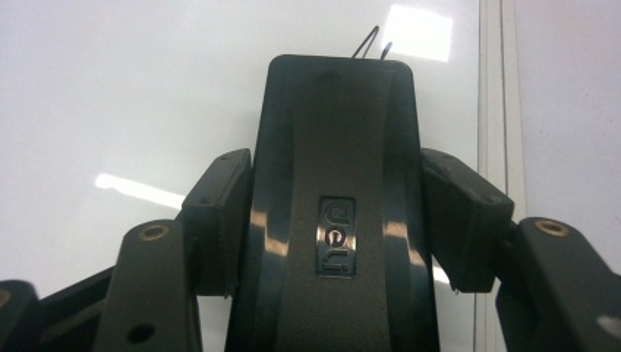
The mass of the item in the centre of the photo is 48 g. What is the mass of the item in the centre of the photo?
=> 48 g
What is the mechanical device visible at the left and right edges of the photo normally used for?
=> It is normally used for grasping and holding objects.
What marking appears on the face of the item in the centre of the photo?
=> The word "deli" is marked inside a small rectangular outline.
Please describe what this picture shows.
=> A black, rounded rectangular object, which appears to be a board eraser, is held between two dark gripper fingers in front of a glossy white surface.
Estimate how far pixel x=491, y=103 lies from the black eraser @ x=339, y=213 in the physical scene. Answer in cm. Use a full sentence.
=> Pixel x=491, y=103 lies at a distance from the black eraser @ x=339, y=213 of about 10.1 cm.
